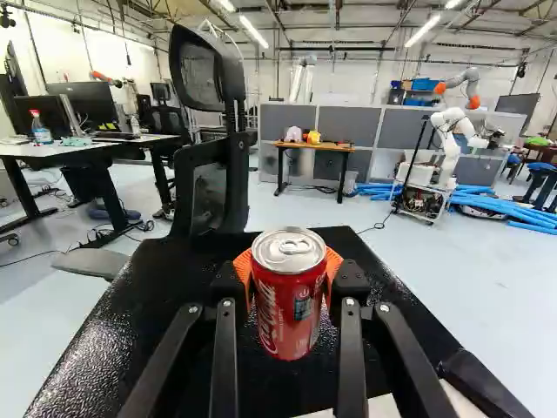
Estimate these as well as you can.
Between the black office chair @ (210, 186) and the white-topped desk @ (83, 148), the object deeper in the scene is the white-topped desk.
Between the wooden table @ (312, 146) and the spot at (129, 212), the object deeper in the scene is the wooden table @ (312, 146).
Between the spot at (278, 327) and the spot at (115, 40), the object deeper in the scene is the spot at (115, 40).
Between the spot at (419, 309) and the spot at (330, 176), the object deeper in the scene is the spot at (330, 176).
Between the spot at (300, 23) and the spot at (346, 141), the object deeper in the scene is the spot at (300, 23).
The white-topped desk @ (83, 148) lies at a distance from the spot at (330, 176) of about 276 cm.
